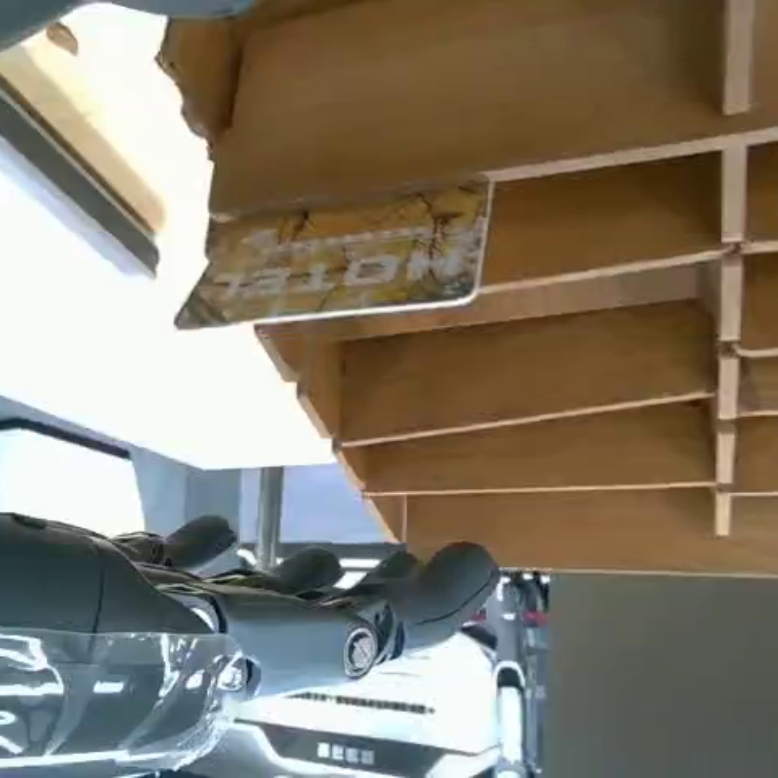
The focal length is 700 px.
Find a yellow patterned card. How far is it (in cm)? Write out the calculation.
Position in the image: (347, 261)
Endpoints: (205, 272), (485, 239)
Size in pixels = sqrt((485 - 205)^2 + (272 - 239)^2) = 282 px
Physical size: about 5.3 cm
Distance = focal length * physical size / size in pixels = 700 * 5.3 / 282 = 13.2 cm
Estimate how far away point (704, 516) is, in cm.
20.6
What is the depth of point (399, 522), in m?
0.245
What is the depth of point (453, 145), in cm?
13.3
